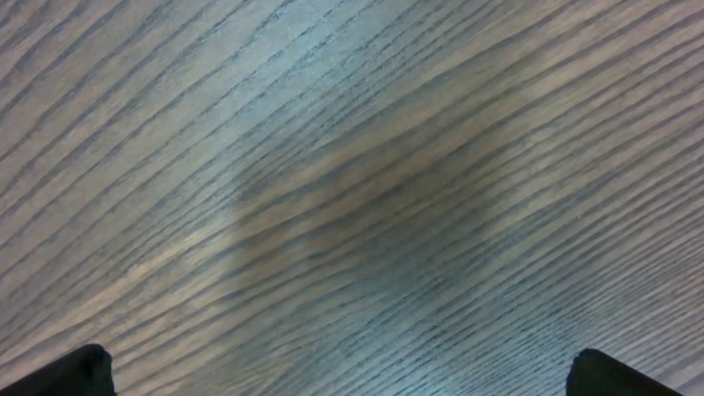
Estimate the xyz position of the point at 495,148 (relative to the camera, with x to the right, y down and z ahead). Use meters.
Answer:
(0.056, -0.019, 0.177)

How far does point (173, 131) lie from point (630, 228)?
186 mm

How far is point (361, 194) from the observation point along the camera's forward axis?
7.16 inches

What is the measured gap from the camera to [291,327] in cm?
19.4

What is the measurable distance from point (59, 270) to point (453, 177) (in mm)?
169

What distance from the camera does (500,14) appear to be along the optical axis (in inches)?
6.59

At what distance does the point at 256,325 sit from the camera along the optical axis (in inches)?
7.65

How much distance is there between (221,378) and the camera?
0.200 m

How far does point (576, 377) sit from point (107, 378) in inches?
3.76

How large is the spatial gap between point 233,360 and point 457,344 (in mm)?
97

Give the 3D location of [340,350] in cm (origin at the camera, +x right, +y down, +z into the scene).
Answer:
(-0.5, 6.6, 19.5)

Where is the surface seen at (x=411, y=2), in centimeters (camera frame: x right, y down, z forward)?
(2.2, -7.2, 16.8)

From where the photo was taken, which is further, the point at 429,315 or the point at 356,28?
the point at 429,315

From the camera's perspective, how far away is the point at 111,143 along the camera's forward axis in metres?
0.181

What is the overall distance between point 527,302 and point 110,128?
0.184 meters

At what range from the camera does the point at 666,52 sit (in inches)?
6.62

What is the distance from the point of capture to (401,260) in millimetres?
187

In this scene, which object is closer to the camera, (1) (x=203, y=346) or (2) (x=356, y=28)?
(2) (x=356, y=28)

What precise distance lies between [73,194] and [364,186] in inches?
4.70

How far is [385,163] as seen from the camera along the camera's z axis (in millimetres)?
179

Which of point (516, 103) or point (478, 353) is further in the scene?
point (478, 353)
